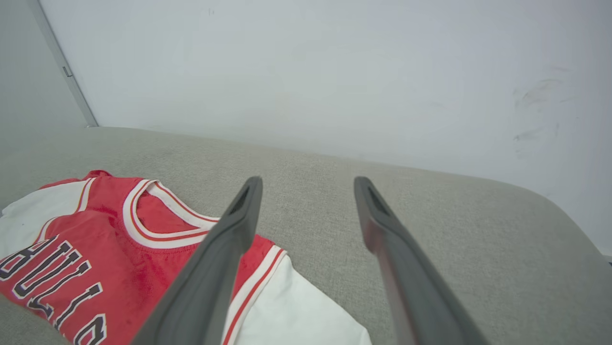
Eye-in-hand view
the surface at [193, 40] camera depth: 63 cm.
the surface at [508, 175] camera depth: 57 cm.
the surface at [236, 155] to the surface at [477, 196] depth separation: 9 cm.
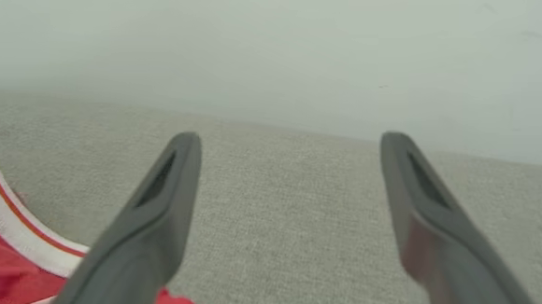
the surface at [445, 47] camera depth: 56 cm.
the surface at [526, 55] camera depth: 54 cm.
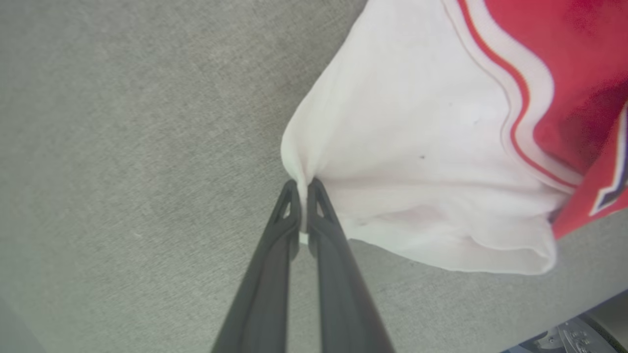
the surface at [493, 281] camera depth: 15 cm.
the surface at [416, 277] camera depth: 15 cm.
